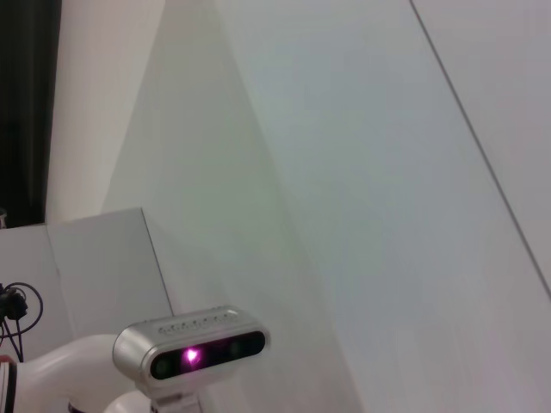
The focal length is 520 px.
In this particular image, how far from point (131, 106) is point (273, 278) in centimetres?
105.4

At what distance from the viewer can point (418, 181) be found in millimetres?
652

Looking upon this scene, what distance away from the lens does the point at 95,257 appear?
198.8 centimetres

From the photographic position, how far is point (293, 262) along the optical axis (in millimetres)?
980

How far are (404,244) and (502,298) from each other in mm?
151

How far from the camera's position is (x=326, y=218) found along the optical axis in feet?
2.793

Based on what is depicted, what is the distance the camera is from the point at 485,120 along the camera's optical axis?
561 millimetres

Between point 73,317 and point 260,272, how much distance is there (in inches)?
42.74

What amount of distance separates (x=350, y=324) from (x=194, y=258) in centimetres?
77.8

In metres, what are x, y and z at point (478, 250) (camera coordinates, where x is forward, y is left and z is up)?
(0.588, -0.221, -0.048)

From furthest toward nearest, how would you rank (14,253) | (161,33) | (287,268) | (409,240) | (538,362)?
(14,253)
(161,33)
(287,268)
(409,240)
(538,362)

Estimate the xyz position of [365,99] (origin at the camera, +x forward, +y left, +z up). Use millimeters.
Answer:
(723, -117, 150)

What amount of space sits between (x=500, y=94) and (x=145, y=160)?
1466 mm

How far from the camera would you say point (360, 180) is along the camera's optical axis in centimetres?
75.9

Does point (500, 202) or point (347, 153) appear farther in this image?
point (347, 153)

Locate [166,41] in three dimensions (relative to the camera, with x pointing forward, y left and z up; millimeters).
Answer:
(1450, 317, 460)

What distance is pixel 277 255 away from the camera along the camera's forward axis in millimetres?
1035

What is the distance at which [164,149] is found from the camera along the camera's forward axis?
5.309ft

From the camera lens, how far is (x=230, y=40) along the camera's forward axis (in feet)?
3.517

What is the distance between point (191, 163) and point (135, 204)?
2.344ft

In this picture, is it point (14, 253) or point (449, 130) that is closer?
point (449, 130)

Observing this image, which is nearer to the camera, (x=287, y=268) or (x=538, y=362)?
(x=538, y=362)

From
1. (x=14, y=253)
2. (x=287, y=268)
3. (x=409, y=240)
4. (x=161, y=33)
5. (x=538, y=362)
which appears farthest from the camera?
(x=14, y=253)
